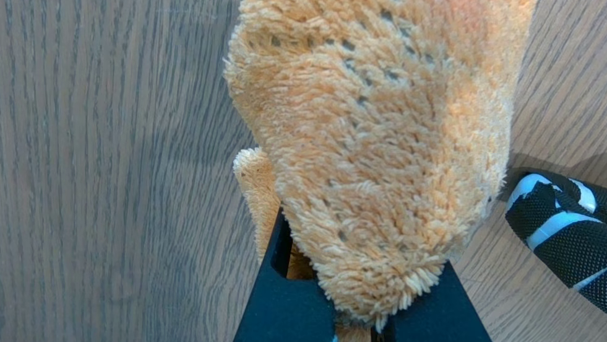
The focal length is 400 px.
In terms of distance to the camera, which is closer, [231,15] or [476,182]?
[476,182]

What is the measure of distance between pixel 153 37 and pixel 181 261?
0.17m

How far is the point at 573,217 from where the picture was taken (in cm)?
19.9

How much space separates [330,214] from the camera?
77mm

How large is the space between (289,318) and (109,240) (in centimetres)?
26.6

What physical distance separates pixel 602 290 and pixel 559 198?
51 mm

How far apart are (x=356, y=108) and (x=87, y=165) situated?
24.8cm

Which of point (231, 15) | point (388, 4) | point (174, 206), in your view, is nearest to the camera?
point (388, 4)

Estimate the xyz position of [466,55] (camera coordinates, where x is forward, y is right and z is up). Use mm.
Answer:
(74, 31, 22)

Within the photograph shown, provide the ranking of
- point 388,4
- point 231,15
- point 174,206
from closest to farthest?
point 388,4 → point 231,15 → point 174,206

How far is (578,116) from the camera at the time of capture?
0.767ft

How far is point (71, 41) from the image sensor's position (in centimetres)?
22.7

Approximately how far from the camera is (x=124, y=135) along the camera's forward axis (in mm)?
256

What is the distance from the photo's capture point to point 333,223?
0.08 meters

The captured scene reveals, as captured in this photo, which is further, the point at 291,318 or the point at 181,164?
the point at 181,164

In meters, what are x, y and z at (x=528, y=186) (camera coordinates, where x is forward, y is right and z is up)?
(0.228, 0.131, -0.009)

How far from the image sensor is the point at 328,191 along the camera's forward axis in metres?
0.08

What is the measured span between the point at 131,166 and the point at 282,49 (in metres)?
0.22

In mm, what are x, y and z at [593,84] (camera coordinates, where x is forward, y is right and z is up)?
(224, 167, 50)

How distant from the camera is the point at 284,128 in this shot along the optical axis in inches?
3.07

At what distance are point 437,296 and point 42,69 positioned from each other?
25.3 centimetres

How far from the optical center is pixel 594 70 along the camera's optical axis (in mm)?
220
